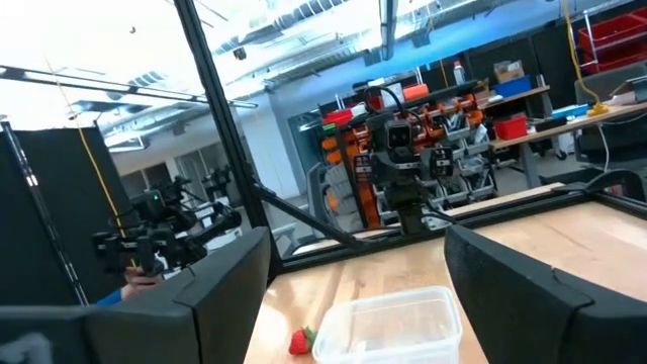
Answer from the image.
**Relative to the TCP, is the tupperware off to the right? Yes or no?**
yes

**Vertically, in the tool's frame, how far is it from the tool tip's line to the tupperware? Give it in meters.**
down 0.295 m

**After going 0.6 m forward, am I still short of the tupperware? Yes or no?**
no

